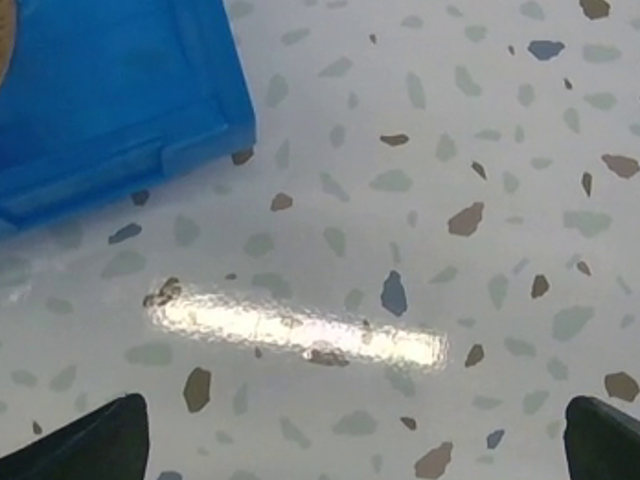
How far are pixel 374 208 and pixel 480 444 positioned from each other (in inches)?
4.94

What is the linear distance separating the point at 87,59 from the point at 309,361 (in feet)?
0.58

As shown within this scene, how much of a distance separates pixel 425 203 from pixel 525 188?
2.07 inches

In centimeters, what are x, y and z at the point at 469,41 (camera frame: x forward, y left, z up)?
(38.4, -7.8, 10.2)

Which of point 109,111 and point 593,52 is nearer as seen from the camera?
point 109,111

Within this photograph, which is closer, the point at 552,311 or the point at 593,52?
the point at 552,311

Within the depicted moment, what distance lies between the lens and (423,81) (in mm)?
377

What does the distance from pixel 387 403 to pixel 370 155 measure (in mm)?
122

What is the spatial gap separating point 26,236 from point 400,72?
7.76 inches

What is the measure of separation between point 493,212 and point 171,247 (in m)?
0.16

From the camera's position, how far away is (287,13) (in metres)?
0.38

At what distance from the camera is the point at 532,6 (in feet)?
1.28

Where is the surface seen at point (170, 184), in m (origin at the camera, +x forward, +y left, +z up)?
(0.354, 0.071, 0.025)

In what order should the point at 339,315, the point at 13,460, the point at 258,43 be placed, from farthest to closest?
1. the point at 258,43
2. the point at 339,315
3. the point at 13,460

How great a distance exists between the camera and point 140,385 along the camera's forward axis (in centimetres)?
33.1

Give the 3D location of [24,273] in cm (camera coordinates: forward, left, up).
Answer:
(33.9, 13.5, -1.6)

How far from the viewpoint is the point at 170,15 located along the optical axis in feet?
1.20

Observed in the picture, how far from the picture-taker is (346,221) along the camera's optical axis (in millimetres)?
357

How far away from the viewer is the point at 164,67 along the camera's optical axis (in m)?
0.36

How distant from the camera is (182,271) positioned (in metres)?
0.34

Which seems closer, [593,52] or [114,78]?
[114,78]

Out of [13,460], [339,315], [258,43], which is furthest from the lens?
[258,43]

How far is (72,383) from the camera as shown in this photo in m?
0.33
